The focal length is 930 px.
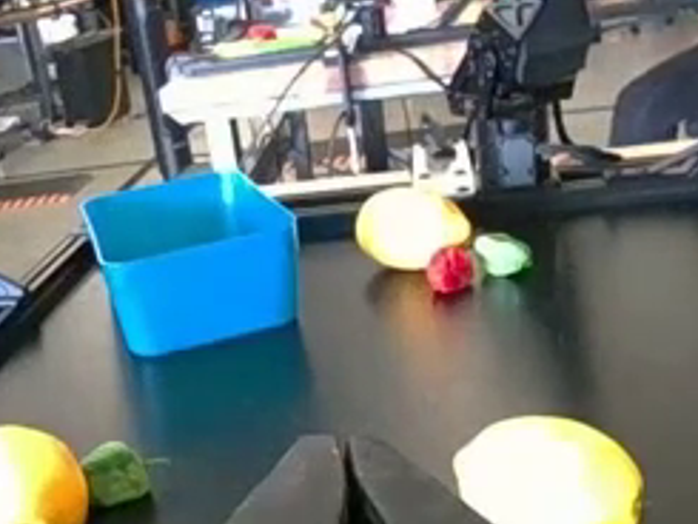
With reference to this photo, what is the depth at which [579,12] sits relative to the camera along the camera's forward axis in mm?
676

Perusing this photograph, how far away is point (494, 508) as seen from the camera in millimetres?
328

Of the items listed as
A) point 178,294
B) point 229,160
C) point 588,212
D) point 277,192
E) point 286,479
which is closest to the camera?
point 286,479

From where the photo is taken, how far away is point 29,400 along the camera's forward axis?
20.29 inches

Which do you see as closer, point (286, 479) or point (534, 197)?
point (286, 479)

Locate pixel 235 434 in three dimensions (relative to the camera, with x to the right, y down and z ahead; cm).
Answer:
(-5.7, 8.6, 45.1)

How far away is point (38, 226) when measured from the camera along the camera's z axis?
11.966ft

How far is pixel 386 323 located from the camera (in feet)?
1.818

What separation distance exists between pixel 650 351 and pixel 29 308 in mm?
407

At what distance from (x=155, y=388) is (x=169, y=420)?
40 millimetres

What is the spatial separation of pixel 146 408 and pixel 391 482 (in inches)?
16.36

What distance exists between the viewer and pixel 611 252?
2.015ft

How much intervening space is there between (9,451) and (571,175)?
52.0 cm

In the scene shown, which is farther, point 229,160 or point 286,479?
point 229,160

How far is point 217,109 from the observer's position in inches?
70.94

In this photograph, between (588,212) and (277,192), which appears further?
(277,192)

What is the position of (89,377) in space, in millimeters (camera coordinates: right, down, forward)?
(-155, 69, 535)

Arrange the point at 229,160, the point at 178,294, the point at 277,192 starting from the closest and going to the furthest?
1. the point at 178,294
2. the point at 277,192
3. the point at 229,160

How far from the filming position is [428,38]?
171.2cm

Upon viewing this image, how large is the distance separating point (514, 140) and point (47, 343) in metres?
0.378

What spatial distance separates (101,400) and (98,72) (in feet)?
14.633

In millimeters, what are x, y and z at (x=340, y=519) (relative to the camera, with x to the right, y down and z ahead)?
(-1, 23, 81)

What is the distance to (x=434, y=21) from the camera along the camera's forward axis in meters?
1.767
